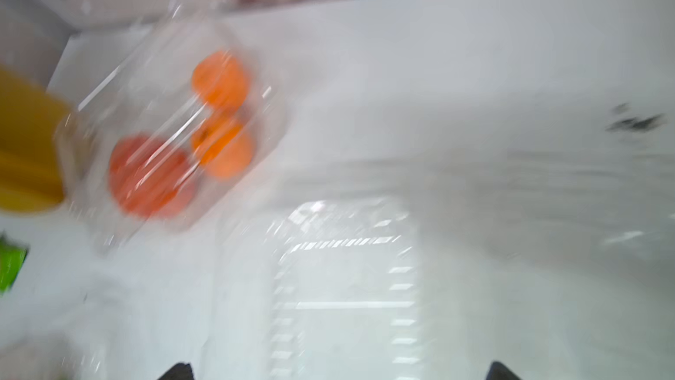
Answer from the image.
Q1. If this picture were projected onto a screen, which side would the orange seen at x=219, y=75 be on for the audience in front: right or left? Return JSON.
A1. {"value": "left"}

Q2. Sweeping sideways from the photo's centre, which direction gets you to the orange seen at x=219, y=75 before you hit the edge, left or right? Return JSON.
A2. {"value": "left"}

